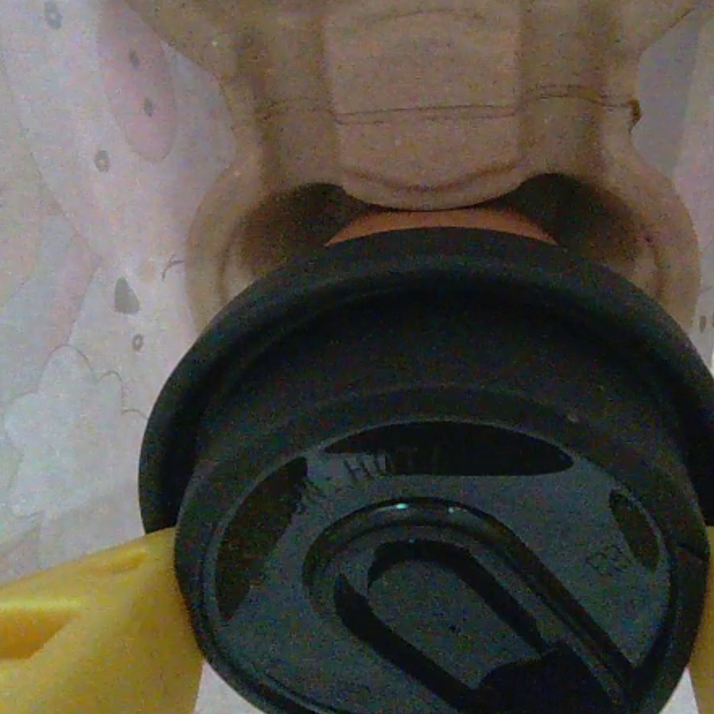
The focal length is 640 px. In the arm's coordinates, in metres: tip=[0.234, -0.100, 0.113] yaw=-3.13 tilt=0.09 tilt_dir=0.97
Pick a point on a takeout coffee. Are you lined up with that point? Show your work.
Takeout coffee: pixel (441, 471)
Where the gripper would land: (443, 563)
Gap right in the picture ~ 0.000 m
Gap up in the picture ~ 0.028 m
Picture right, in the arm's axes = (cos(yaw), sin(yaw)) = (cos(-3.13), sin(-3.13)) = (-1.000, -0.012)
Picture up, in the arm's axes = (-sin(yaw), cos(yaw)) = (0.012, -1.000)
Move = gap right * picture right + gap up * picture up = 0.000 * (-1.000, -0.012) + 0.028 * (0.012, -1.000) = (0.000, -0.028) m
Goal = tip + move = (0.234, -0.100) + (0.000, -0.028) = (0.234, -0.128) m
Length of the move = sqrt(0.000**2 + (-0.028)**2) = 0.028 m
Lined up (within 0.02 m)? 0.028 >= 0.02, so no
